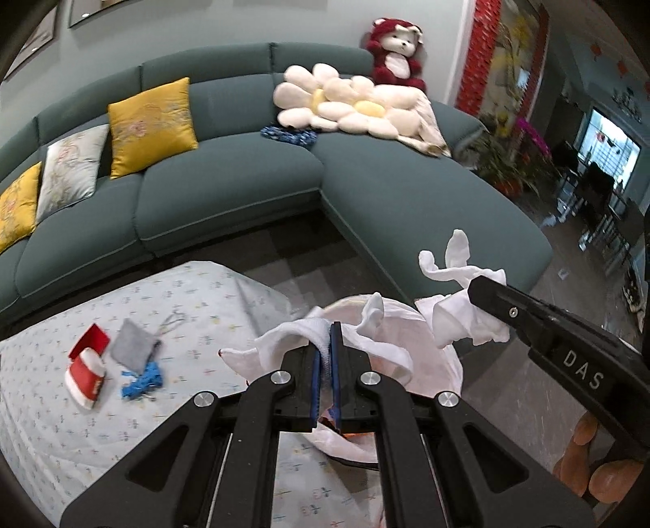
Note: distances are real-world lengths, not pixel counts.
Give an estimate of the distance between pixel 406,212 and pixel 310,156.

451 millimetres

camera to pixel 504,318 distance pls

104 millimetres

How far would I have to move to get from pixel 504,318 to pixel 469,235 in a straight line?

652 millimetres

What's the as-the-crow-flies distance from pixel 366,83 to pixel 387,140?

450 millimetres

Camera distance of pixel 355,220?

754 millimetres

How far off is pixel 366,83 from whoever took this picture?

1129 millimetres

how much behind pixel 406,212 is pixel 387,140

353 millimetres

